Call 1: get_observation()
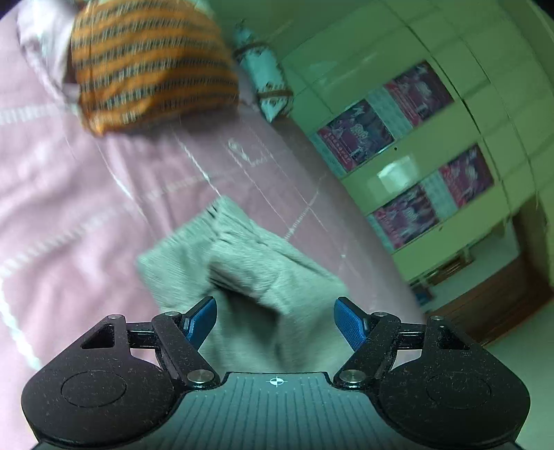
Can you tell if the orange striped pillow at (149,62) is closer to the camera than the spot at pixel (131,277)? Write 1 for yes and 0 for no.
0
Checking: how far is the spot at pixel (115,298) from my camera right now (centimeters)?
14 cm
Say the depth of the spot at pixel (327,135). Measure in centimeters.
177 cm
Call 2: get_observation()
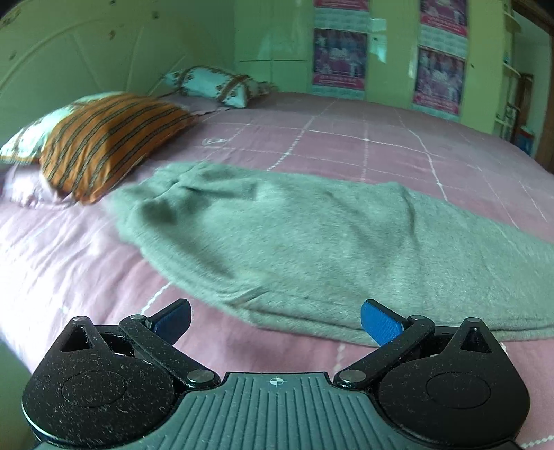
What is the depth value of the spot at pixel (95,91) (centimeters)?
66 cm
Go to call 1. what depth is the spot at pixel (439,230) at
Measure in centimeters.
186 cm
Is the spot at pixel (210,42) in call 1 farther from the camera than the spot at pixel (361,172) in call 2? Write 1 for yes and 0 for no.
0
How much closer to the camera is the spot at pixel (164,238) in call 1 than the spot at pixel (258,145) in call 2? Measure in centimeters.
31 cm
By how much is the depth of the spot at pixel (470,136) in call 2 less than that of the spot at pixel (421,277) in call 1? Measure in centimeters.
127 cm
